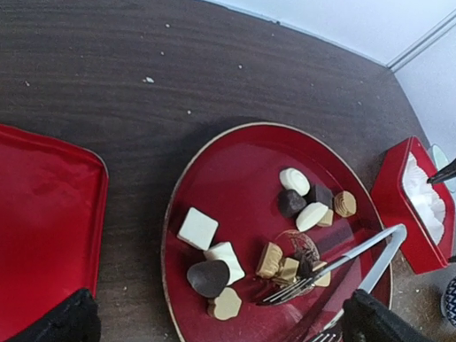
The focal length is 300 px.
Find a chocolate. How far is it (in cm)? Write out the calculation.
Location: (292, 204)
Endpoints: (279, 193), (299, 212)
Size in the image = √((299 − 279)² + (212 − 193)²) = 28 px
Actual size ≈ 2.9 cm
Distance = focal length × actual size ÷ size in the image = 300 × 2.9 ÷ 28 = 31.1 cm
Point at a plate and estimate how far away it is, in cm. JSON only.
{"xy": [229, 182], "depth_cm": 29.3}
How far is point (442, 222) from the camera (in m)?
0.452
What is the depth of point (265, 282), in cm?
26.1
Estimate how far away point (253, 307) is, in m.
0.244
